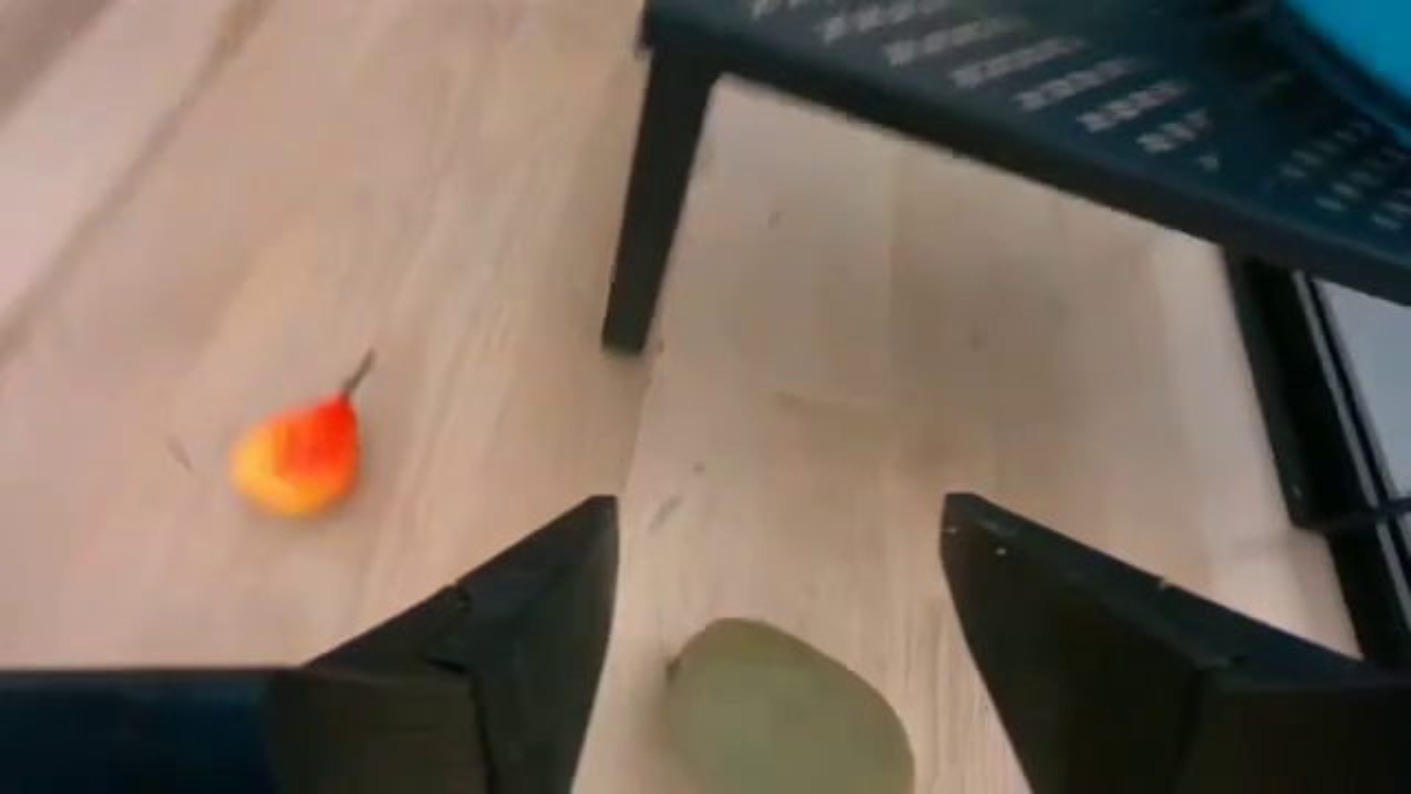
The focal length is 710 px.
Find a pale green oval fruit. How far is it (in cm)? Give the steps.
Position in the image: (785, 728)
Opposite edges: (666, 706), (889, 706)
Size in the image = 889 − 666 = 223 px
Real size ≈ 5.9 cm
Depth = focal length × real size / size in the image = 710 × 5.9 / 223 = 18.8 cm
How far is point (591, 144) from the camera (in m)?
0.303
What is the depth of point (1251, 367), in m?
0.344
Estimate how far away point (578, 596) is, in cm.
8.3
